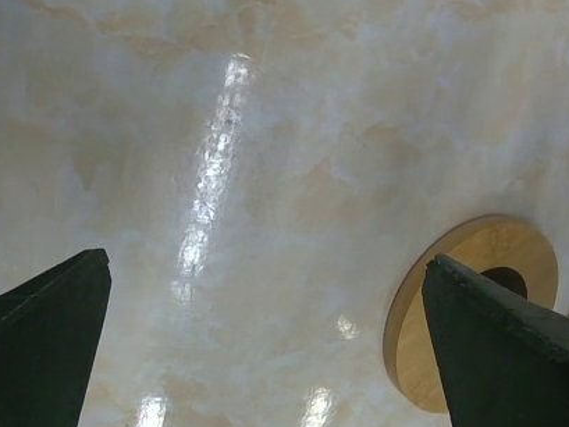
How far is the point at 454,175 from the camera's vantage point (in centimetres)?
27.9

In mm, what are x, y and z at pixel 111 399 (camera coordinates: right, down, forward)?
(-73, 79, 229)

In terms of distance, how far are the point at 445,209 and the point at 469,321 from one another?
175 mm

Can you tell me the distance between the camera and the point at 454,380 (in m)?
0.126

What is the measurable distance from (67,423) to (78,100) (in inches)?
4.27

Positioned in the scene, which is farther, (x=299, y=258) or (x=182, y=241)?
(x=299, y=258)

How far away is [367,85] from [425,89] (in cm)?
3.3

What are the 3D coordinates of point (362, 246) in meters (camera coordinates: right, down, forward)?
(0.037, 0.016, 0.266)

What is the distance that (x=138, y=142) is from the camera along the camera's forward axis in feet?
0.646

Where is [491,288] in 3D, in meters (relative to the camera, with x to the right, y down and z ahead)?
(0.043, 0.016, 0.117)

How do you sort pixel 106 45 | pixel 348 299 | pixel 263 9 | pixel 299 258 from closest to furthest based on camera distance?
pixel 106 45 < pixel 263 9 < pixel 299 258 < pixel 348 299

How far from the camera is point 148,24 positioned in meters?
0.184

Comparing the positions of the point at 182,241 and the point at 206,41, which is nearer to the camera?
the point at 206,41

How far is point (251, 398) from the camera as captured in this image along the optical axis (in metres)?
0.266

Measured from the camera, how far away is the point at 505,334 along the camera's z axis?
99 mm

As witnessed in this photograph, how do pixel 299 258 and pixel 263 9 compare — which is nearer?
pixel 263 9

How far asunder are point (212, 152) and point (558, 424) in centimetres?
15.7

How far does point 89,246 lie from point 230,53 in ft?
0.295

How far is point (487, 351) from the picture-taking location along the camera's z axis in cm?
10.8

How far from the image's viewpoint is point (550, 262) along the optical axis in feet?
1.056

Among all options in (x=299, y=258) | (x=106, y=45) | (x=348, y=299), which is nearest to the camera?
(x=106, y=45)

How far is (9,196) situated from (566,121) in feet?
0.933

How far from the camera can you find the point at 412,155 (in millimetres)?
262
